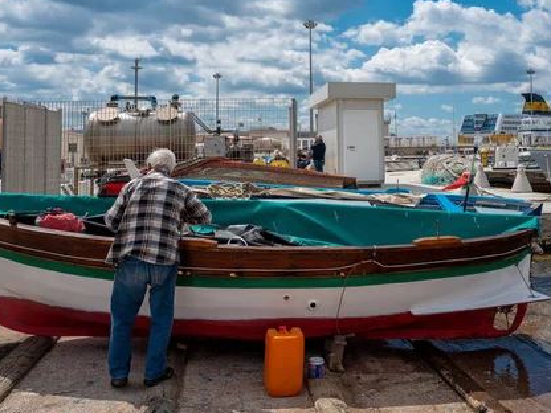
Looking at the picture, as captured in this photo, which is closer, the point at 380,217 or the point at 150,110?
the point at 380,217

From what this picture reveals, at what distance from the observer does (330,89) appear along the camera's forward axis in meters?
15.9

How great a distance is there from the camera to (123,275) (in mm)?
4070

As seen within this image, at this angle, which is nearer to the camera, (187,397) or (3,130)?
(187,397)

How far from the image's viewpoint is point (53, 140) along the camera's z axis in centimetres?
1006

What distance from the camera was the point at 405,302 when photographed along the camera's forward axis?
4702 millimetres

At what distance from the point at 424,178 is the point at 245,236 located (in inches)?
667

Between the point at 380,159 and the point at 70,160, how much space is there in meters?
8.50

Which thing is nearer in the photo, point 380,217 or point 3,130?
point 380,217

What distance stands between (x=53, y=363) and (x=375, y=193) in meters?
4.76

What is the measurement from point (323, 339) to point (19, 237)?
275cm

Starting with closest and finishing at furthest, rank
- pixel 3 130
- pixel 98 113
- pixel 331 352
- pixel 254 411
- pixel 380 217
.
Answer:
pixel 254 411, pixel 331 352, pixel 380 217, pixel 3 130, pixel 98 113

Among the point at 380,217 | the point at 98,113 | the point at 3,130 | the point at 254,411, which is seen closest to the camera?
the point at 254,411

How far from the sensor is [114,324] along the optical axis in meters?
4.16

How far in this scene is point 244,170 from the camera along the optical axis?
32.8ft

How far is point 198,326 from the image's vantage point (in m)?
4.70

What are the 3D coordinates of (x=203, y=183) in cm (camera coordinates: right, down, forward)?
(-106, -35, 840)

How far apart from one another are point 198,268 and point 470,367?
8.48 ft

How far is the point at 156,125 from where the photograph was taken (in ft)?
38.6

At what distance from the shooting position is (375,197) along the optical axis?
24.1 feet

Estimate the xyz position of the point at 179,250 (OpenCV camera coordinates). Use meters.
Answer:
(-0.73, 0.34, 4.38)

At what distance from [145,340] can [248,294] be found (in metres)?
1.34

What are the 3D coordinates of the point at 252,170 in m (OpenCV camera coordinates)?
(-0.41, -0.65, 10.04)
